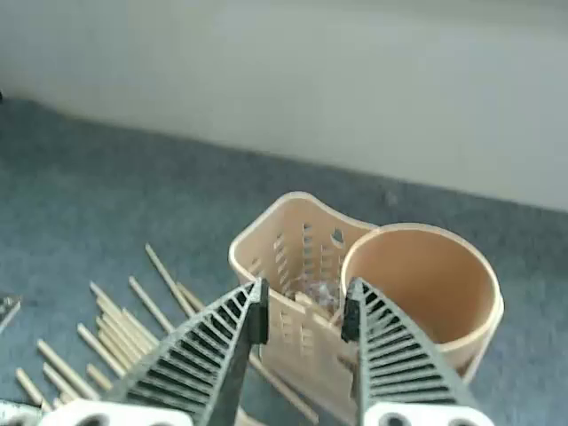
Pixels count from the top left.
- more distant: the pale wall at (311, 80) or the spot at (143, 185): spot at (143, 185)
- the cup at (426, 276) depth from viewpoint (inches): 9
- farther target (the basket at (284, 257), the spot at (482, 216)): spot at (482, 216)
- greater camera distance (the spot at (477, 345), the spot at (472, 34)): spot at (472, 34)
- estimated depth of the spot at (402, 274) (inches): 10
